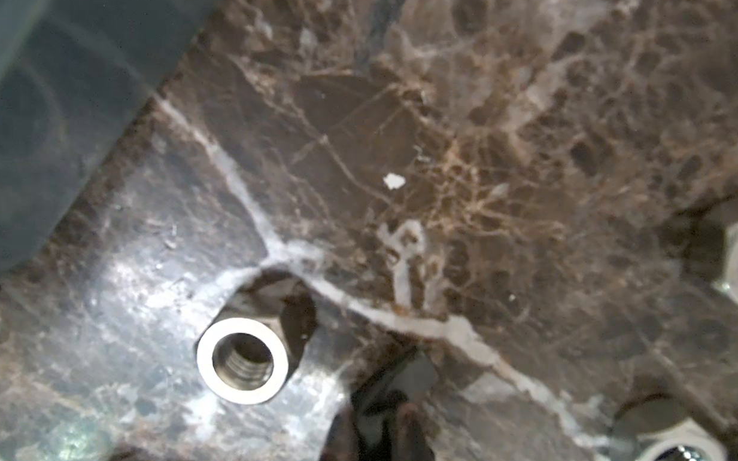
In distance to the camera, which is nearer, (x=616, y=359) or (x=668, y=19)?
(x=668, y=19)

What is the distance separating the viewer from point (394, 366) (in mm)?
99

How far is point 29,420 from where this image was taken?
11.4 centimetres

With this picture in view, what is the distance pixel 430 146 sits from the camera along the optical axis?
87 millimetres

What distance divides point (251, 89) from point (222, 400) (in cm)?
7.5

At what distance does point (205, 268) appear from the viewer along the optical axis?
0.323ft

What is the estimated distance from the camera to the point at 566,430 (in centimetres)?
10.7

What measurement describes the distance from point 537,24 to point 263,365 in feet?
0.31

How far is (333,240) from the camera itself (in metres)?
0.10

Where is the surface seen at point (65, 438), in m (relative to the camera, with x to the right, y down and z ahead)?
(-0.083, 0.053, 0.115)

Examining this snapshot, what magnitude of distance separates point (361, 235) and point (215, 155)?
1.46 inches

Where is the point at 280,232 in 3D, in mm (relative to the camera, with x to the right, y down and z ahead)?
(-21, 0, 95)

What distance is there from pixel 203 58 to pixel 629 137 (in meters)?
0.09

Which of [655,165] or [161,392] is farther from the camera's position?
[161,392]

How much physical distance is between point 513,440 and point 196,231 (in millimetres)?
95

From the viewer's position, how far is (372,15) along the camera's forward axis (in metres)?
0.08

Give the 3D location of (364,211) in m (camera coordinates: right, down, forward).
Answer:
(-0.001, -0.004, 0.092)

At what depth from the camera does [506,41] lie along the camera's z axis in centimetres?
8.0

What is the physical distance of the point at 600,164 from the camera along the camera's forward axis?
8.6 cm

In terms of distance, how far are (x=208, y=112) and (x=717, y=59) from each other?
10.7 centimetres

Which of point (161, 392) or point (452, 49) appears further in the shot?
point (161, 392)
